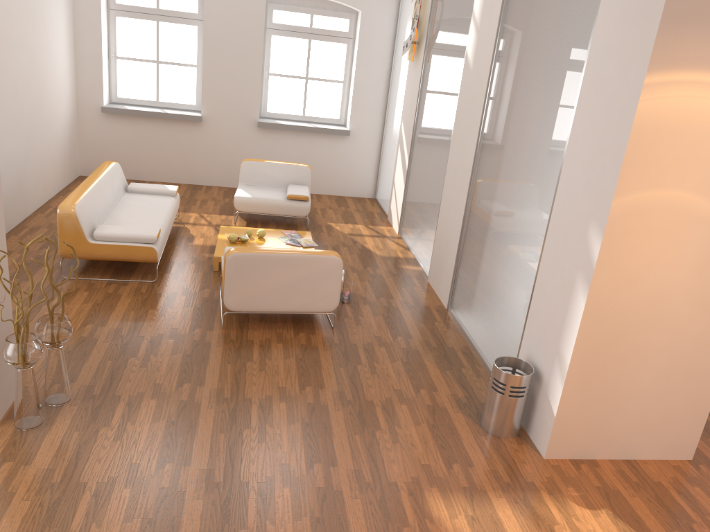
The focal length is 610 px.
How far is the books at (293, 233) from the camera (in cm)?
679.0
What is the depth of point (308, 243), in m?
6.54
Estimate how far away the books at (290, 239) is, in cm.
663.0
